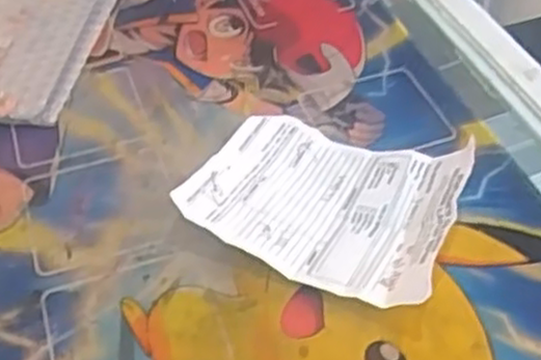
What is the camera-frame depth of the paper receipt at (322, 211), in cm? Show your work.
Edges: (169, 194), (433, 271)
True size across the view ≈ 14.7 cm
Size in the image = √((433 - 169)² + (271 - 194)²) = 275 px
Focal length ≈ 790 px
Depth = focal length × true size / size in the image = 790 × 14.7 / 275 = 42.2 cm
